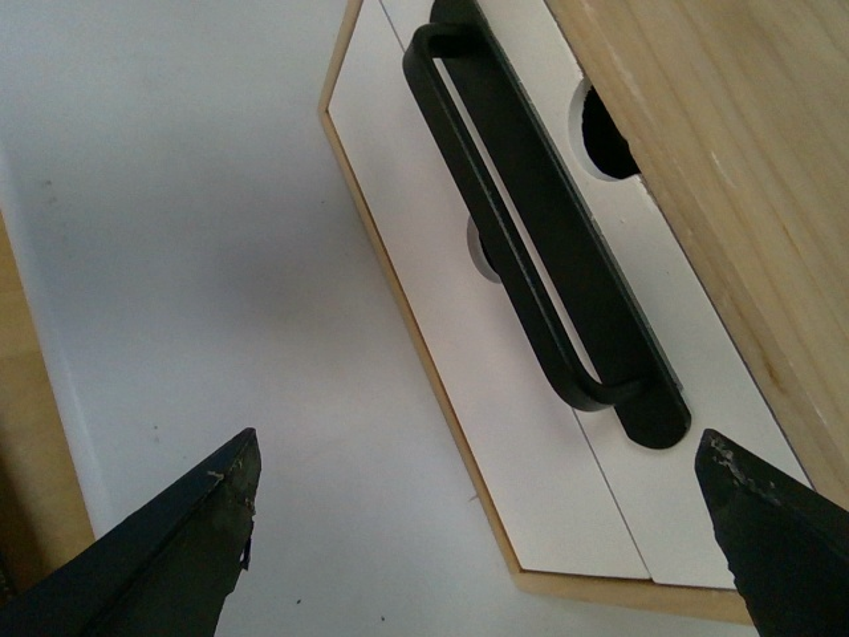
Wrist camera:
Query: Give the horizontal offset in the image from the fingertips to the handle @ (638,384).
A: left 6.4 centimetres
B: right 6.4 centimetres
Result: B: right 6.4 centimetres
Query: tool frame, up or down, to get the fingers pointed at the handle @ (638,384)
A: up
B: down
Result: B: down
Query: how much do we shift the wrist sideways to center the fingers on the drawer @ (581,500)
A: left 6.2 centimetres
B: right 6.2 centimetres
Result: B: right 6.2 centimetres
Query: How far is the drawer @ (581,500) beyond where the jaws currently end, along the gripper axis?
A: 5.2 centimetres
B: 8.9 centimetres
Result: B: 8.9 centimetres
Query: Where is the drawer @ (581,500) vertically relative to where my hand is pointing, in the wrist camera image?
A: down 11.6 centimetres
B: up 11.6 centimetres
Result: A: down 11.6 centimetres
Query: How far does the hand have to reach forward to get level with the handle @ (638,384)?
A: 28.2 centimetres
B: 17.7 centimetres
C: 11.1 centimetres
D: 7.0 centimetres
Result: D: 7.0 centimetres
